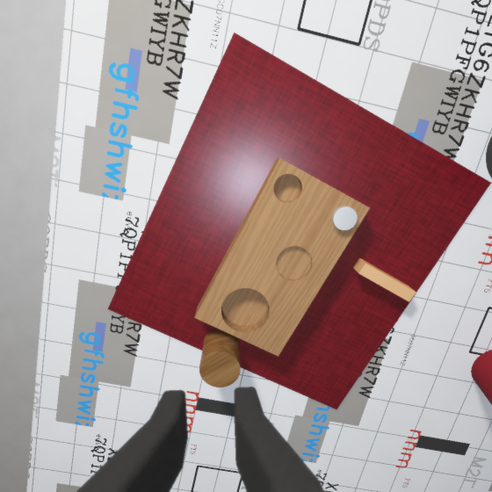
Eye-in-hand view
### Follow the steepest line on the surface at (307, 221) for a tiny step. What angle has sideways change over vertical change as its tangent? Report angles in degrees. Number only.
90

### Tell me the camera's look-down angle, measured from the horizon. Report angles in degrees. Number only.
75

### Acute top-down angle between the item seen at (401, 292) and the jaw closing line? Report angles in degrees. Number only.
31

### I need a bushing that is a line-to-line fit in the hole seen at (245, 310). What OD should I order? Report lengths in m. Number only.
0.048

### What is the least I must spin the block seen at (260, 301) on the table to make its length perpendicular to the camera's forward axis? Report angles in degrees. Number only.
62

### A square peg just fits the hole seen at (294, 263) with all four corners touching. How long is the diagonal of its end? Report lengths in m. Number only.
0.035

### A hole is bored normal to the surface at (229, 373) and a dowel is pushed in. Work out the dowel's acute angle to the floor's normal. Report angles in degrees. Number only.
0

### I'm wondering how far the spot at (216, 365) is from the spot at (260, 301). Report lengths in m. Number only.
0.076

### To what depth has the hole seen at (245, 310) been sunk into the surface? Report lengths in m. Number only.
0.014

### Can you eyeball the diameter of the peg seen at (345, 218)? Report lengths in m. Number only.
0.022

